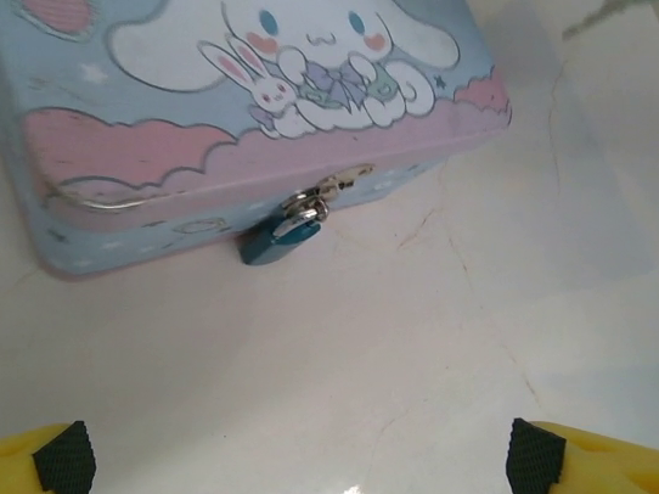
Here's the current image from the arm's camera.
Operator: Along the approach vector, what's the offset from the TCP to the tiny teal padlock at pixel (280, 236)?
Robot: 9.4 centimetres
Operator: Left or right of the claw is the pale blue cartoon tin at pixel (253, 88)?
Robot: left
Operator: How much do the fingers need to go left or right to get in line with the tiny teal padlock at pixel (280, 236)?
Robot: left 0.6 centimetres
Operator: To line the tool tip up with the pale blue cartoon tin at pixel (253, 88), do you move up or down in the image?
Robot: up
Operator: How much more forward travel do the fingers need to be level with the pale blue cartoon tin at pixel (253, 88)?
Robot: 6.8 centimetres
